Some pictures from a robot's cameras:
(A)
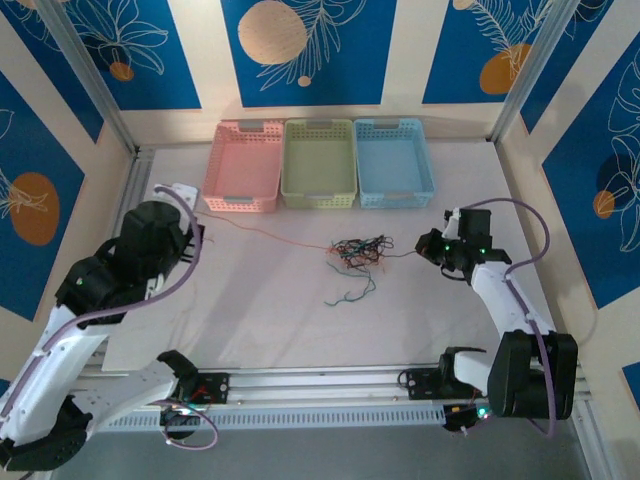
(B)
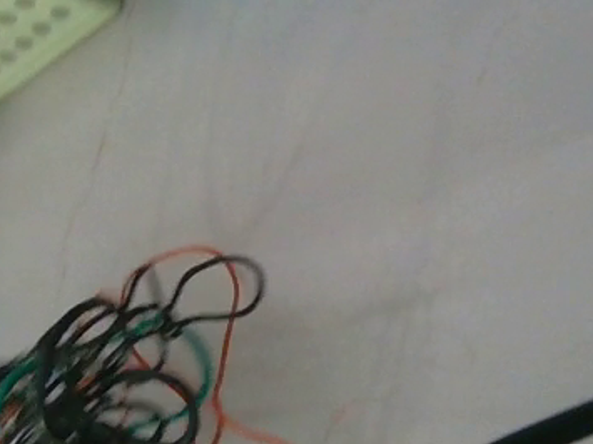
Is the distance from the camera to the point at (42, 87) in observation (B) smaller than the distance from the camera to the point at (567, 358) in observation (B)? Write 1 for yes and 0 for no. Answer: 0
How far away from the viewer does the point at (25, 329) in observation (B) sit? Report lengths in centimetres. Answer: From where the picture was taken, the point at (25, 329) in observation (B) is about 33.2 centimetres away.
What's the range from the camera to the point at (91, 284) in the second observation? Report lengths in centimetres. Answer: In camera coordinates, the point at (91, 284) in the second observation has a depth of 30.0 centimetres.
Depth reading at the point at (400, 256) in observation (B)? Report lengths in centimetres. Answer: From the lens, the point at (400, 256) in observation (B) is about 20.1 centimetres away.
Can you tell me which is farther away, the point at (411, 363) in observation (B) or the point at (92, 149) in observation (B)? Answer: Between the point at (92, 149) in observation (B) and the point at (411, 363) in observation (B), the one that lies farther from the camera is the point at (92, 149) in observation (B).
